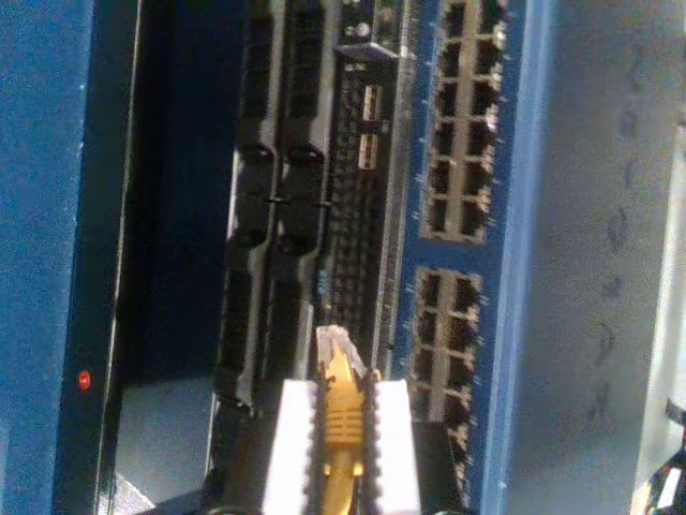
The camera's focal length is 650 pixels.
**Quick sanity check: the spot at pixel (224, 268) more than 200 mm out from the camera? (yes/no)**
yes

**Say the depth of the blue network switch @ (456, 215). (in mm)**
Maybe 232 mm.

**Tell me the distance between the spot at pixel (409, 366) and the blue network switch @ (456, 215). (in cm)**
It comes to 5.9 cm.

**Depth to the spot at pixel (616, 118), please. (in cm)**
I'd say 29.3 cm.

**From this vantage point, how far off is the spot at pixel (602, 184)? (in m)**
Maybe 0.290 m.

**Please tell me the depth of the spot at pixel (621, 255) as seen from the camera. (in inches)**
The spot at pixel (621, 255) sits about 12.7 in away.

